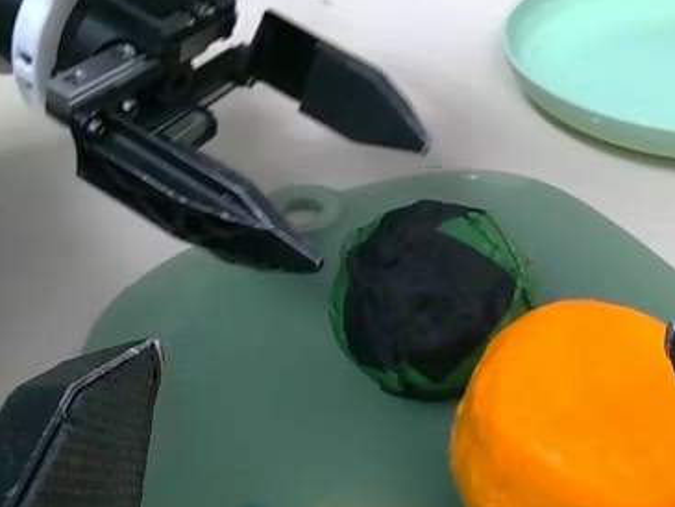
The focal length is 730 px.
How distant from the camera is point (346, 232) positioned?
0.967 ft

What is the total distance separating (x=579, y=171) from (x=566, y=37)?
0.421 ft

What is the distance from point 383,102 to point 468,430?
0.131 m

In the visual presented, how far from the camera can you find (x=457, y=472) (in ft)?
0.579

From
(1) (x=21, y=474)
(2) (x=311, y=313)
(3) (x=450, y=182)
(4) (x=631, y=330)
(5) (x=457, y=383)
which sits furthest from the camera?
(3) (x=450, y=182)

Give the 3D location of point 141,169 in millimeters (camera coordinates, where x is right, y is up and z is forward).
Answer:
(-54, 23, 206)

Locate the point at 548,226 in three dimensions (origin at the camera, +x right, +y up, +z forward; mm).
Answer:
(84, 10, 290)

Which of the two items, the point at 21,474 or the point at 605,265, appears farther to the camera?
the point at 605,265

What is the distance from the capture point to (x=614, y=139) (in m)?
0.327

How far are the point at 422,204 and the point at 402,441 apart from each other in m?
0.073

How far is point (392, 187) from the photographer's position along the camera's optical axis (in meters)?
0.319

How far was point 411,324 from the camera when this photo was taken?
20.3 centimetres

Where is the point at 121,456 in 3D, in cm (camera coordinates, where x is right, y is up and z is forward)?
(-2.5, -2.3, 8.1)

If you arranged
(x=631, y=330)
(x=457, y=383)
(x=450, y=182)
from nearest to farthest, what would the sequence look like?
(x=631, y=330)
(x=457, y=383)
(x=450, y=182)

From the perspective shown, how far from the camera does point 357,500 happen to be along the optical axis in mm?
204

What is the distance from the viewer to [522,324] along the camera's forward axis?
178 mm

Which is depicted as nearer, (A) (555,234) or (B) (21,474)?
(B) (21,474)

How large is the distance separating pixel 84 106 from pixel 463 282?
0.377 ft

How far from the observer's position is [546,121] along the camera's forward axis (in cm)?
35.8

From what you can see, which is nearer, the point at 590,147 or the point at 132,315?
the point at 132,315

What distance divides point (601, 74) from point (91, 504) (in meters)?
0.371

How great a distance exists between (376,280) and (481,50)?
0.255 m

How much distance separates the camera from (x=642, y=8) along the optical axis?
16.99 inches
